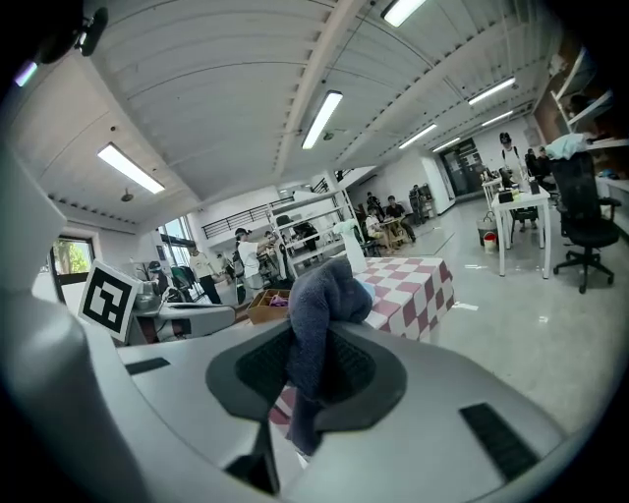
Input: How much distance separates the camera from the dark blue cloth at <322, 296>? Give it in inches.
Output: 3.6 in
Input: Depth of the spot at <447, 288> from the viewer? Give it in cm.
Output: 51.0 cm
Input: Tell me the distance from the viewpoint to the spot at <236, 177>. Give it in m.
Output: 2.926 m
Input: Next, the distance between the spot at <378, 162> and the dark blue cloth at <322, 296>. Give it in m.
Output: 5.602 m
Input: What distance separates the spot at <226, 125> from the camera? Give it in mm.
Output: 1522 mm
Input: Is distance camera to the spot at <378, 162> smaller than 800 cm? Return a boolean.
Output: true
